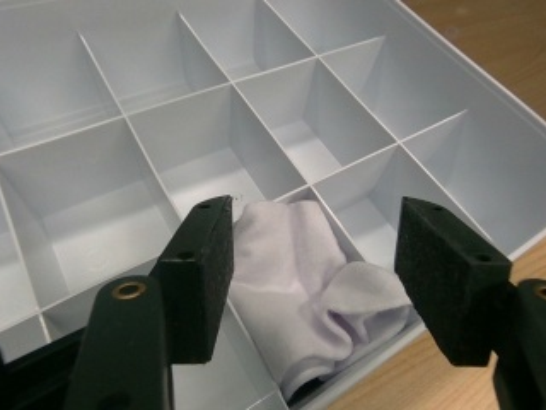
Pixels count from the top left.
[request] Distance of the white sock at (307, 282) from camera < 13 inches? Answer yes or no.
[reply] yes
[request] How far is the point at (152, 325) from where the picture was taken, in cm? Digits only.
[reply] 5.8
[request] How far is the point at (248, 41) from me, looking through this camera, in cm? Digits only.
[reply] 28.8
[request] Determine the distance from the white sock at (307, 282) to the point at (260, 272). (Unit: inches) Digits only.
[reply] 0.8
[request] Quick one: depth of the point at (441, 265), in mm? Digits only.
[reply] 78
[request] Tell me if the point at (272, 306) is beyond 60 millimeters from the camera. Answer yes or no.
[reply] yes
